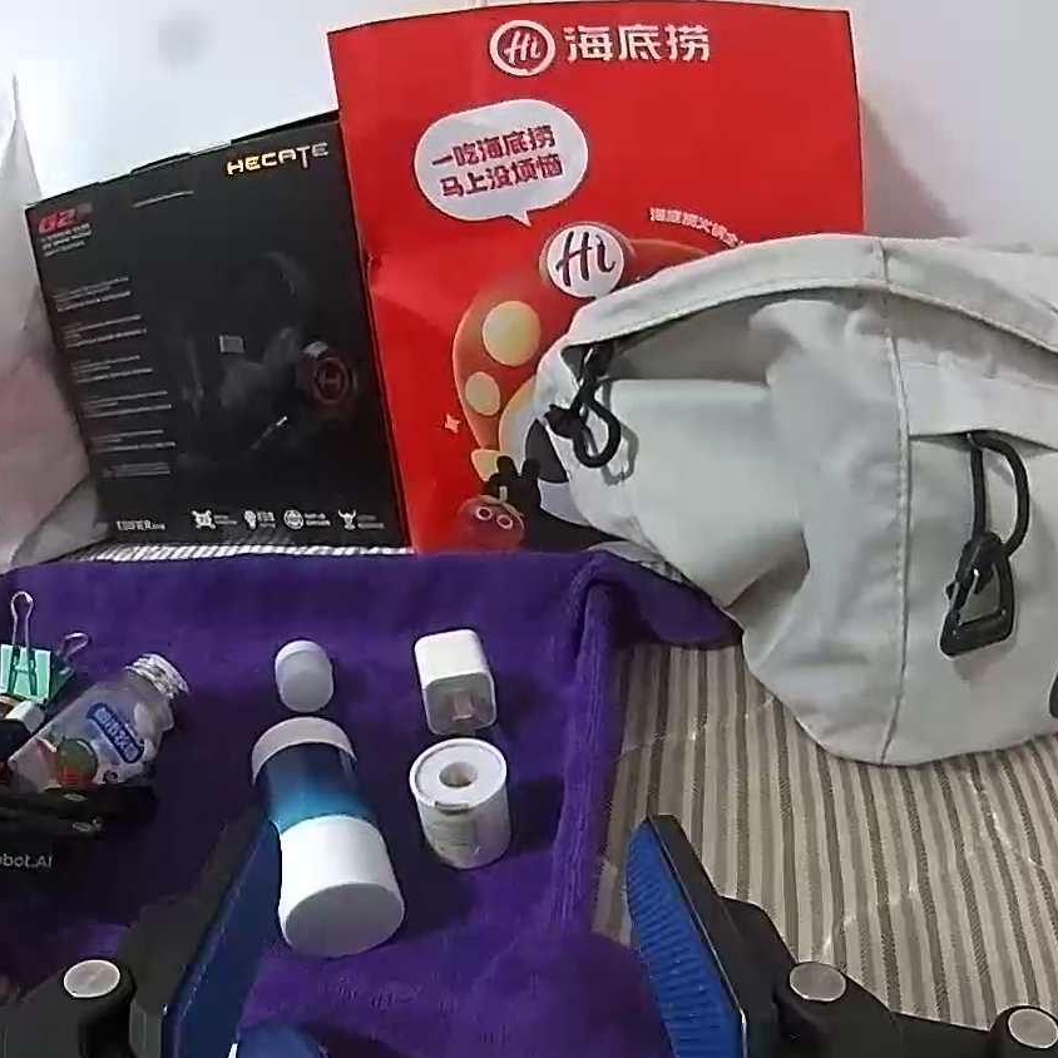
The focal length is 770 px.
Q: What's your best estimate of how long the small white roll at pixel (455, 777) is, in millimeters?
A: About 41 millimeters.
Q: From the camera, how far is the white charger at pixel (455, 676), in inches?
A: The camera is 11.0 inches from the white charger at pixel (455, 676).
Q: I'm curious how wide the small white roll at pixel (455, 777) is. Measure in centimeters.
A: About 2.7 centimeters across.
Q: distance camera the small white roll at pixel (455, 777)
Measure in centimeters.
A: Approximately 23.9 centimeters.
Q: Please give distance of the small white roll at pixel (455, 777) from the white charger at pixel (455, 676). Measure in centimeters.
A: Best guess: 5.0 centimeters.
